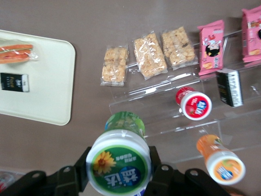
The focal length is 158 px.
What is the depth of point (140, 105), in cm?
48.8
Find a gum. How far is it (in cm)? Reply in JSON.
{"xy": [120, 163], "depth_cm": 12.4}
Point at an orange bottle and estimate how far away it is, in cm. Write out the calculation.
Pixel: (220, 160)
Edges: (207, 171), (230, 150)
Size in pixels = √((230 − 207)² + (171 − 150)²) = 31 px
Physical size ≈ 5.2 cm
Distance = focal length × physical size / size in pixels = 158 × 5.2 / 31 = 26.5 cm
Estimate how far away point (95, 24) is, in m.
0.448
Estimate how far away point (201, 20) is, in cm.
42.0
